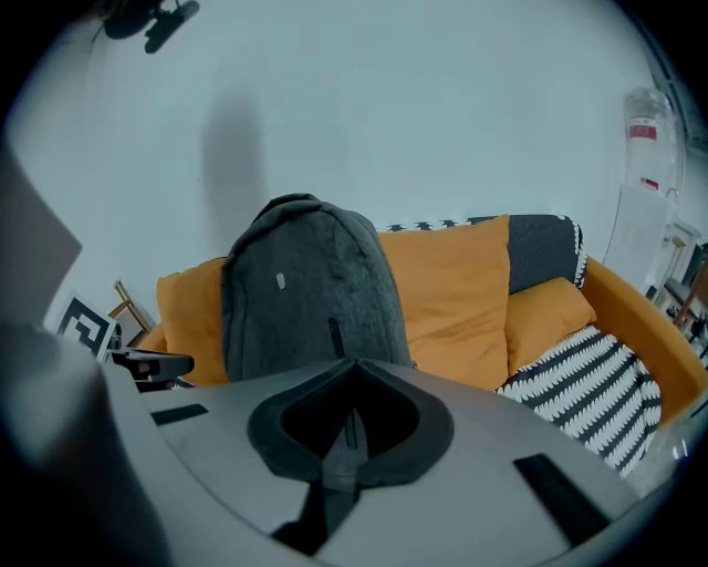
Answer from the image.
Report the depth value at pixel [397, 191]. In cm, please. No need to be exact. 37 cm.
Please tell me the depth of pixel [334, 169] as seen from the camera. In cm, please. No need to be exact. Depth: 35 cm.
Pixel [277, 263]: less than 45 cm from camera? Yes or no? Yes
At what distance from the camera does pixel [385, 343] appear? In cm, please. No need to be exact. About 15 cm.
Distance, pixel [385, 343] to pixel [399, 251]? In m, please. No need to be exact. Around 0.17 m, point to point.
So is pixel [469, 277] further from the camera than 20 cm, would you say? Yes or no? Yes
